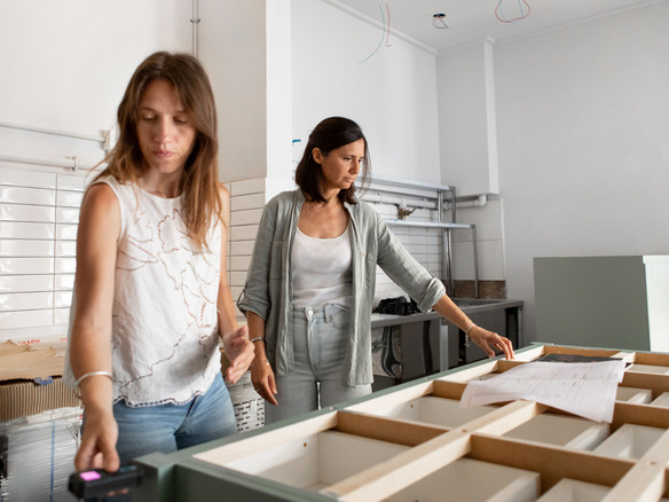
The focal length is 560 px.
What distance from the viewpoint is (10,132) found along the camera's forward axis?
2.03 m

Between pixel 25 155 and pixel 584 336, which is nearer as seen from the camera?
pixel 25 155

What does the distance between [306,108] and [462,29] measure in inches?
55.1

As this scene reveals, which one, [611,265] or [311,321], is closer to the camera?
[311,321]

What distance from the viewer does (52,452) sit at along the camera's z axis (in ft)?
4.52

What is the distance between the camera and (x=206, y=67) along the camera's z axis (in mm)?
2700

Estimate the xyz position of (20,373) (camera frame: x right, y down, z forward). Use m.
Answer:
(-0.77, 0.30, 1.33)

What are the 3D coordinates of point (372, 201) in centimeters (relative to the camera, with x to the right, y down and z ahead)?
(24, -31, 346)

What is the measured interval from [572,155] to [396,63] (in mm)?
1313

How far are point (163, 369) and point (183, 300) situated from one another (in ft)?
0.38

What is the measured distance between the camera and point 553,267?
292cm

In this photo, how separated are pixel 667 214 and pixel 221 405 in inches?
129

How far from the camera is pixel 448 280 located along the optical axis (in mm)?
4088

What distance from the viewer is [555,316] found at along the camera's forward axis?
114 inches

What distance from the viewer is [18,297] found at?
2012 mm

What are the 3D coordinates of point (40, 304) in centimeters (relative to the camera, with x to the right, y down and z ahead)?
(-111, 20, 207)

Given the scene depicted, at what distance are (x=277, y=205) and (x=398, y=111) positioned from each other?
250 cm

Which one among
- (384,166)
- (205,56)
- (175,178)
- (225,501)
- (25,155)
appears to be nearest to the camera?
(225,501)

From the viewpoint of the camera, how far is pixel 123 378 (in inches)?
34.1

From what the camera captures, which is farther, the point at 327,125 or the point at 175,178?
the point at 327,125

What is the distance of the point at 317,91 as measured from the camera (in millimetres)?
3180

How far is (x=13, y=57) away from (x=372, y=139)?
2070 mm

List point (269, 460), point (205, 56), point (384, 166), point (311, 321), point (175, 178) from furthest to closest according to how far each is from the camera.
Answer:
point (384, 166), point (205, 56), point (311, 321), point (175, 178), point (269, 460)
